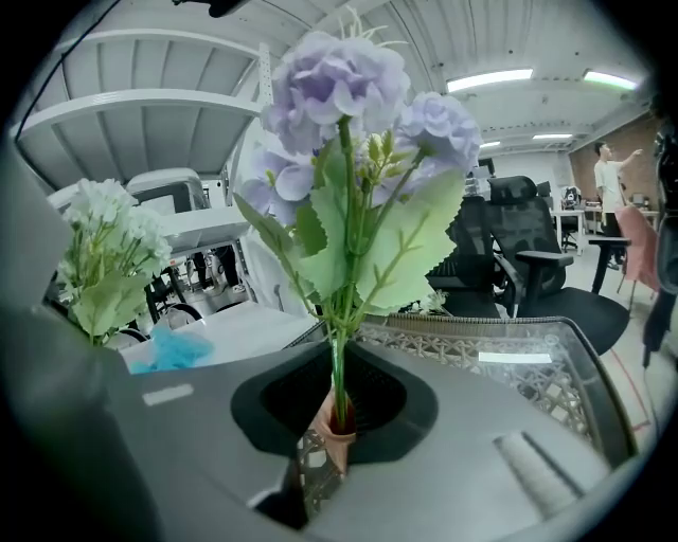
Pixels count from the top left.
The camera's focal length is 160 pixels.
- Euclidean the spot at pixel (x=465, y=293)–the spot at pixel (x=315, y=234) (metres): 0.97
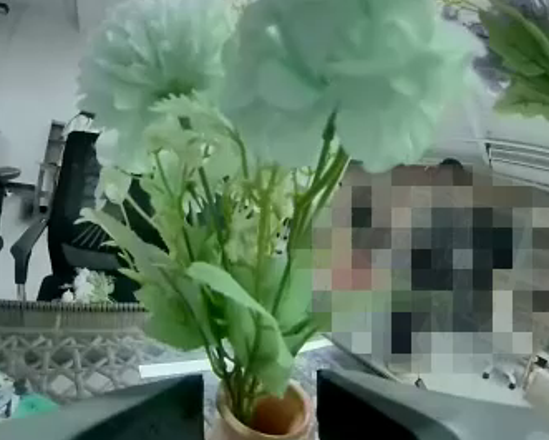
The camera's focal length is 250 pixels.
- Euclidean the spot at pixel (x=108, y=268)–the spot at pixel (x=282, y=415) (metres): 0.96
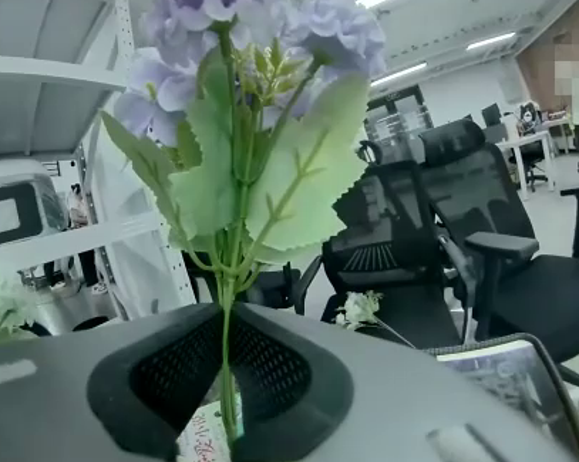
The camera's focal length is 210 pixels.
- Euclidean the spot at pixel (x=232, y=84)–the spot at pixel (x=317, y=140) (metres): 0.05
